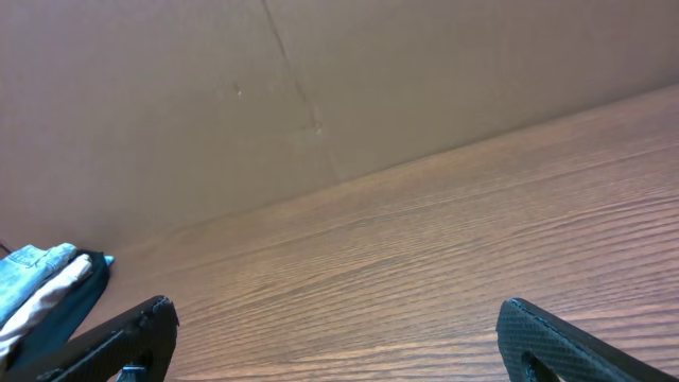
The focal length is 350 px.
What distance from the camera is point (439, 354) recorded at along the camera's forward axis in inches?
10.97

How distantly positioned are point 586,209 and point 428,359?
0.24 meters

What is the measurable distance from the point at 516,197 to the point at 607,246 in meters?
0.12

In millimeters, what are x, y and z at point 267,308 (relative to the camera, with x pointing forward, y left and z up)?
(411, 82, -142)

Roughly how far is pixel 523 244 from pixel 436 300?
11.0 centimetres

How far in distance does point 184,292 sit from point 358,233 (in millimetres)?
278

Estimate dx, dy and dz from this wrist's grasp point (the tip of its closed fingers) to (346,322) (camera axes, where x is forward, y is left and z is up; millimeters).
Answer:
(252, -10, -99)

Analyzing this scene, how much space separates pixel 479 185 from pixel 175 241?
1.919 ft

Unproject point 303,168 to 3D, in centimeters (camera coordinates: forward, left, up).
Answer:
(64.5, 6.1, 4.0)

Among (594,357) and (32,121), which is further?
(32,121)

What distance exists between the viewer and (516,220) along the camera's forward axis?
0.39 metres

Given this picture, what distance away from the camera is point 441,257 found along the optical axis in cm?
37.7

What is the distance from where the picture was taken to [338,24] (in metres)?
0.52

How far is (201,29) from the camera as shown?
1.743ft

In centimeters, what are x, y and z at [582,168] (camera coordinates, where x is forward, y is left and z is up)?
(42.2, -30.5, 2.6)

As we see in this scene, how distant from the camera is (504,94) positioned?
0.55 metres

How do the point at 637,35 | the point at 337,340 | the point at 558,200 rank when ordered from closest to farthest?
the point at 337,340 → the point at 558,200 → the point at 637,35

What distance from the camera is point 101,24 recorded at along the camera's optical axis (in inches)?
21.19

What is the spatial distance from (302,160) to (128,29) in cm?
34.8

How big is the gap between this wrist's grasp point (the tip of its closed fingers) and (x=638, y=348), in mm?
256

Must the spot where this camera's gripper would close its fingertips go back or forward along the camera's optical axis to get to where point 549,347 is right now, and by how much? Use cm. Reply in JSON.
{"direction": "back", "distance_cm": 2.2}

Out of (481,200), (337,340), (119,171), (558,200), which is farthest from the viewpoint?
(119,171)

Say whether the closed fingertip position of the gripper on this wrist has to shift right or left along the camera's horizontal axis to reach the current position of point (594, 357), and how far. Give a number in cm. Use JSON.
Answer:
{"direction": "right", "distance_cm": 4.7}

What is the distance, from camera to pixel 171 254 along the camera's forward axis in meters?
0.66

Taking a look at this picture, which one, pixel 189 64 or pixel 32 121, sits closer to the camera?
pixel 189 64

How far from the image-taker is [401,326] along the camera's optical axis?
31.7 cm

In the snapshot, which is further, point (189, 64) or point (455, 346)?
point (189, 64)
